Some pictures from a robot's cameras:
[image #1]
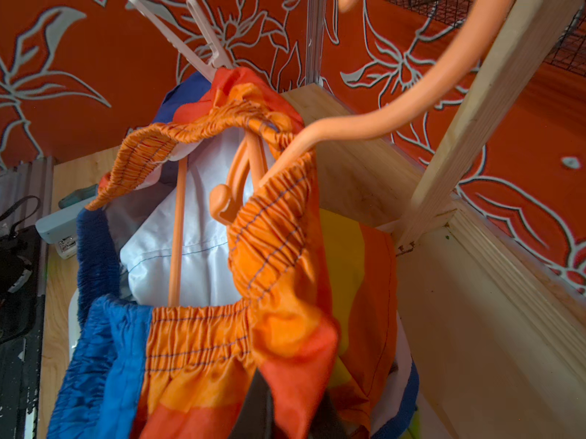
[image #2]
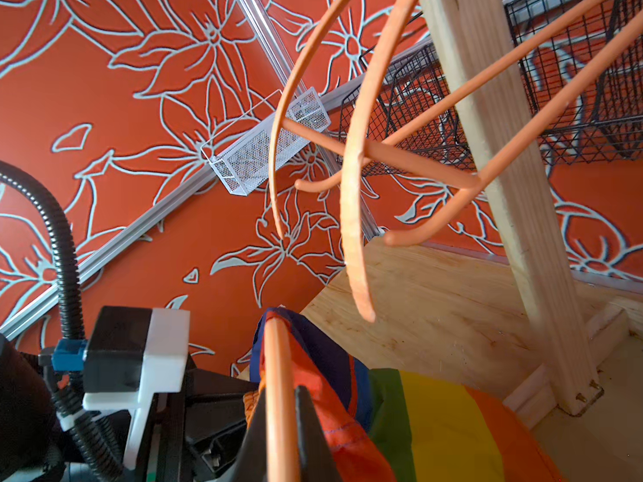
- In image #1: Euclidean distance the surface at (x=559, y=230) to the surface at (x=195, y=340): 0.55m
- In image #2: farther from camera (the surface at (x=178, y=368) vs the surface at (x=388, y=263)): the surface at (x=388, y=263)
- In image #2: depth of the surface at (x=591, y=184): 0.46m
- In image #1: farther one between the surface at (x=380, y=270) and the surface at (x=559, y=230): the surface at (x=559, y=230)
